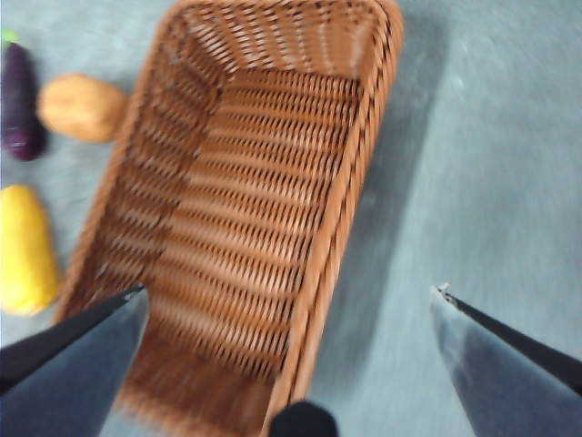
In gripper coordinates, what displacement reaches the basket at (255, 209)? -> left 1.3 inches, then down 1.4 inches, then forward 7.4 inches
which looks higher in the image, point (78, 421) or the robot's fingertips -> the robot's fingertips
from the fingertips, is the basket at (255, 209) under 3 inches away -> no
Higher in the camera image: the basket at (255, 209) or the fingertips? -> the basket at (255, 209)
